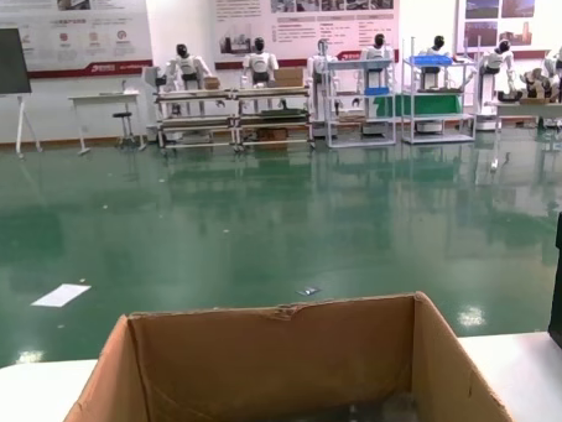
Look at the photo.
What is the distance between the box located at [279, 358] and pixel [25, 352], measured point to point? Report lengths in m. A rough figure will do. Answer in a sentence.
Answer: That's roughly 2.0 m.
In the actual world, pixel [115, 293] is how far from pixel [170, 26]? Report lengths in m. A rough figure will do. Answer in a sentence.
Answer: It's about 5.0 m.
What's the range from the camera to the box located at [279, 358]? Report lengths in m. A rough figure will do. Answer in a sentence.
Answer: Its depth is about 0.4 m.
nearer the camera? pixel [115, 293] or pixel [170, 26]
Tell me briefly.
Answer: Looks like pixel [115, 293].
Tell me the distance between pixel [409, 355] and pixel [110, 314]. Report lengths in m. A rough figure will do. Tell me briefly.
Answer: About 2.1 m.
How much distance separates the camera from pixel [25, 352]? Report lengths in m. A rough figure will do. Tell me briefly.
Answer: 2.0 m.
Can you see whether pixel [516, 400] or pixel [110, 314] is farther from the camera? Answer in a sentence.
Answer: Pixel [110, 314] is the farther one.
